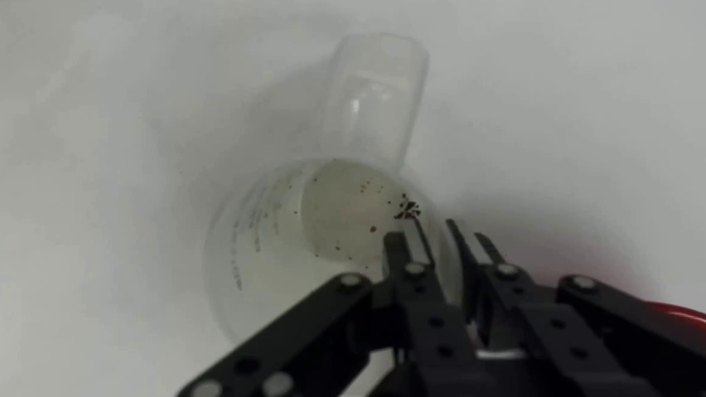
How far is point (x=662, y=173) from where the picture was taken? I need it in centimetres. 21.6 cm or so.
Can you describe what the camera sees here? A clear or whitish container with a handle stands on a pale surface, with small dark specks scattered inside it. Black gripper fingers reach in from the lower right, partly covering the container. Part of something red shows at the right edge.
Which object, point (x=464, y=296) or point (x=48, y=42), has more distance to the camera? point (x=48, y=42)
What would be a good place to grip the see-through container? By its handle
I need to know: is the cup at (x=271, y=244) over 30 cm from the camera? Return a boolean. false
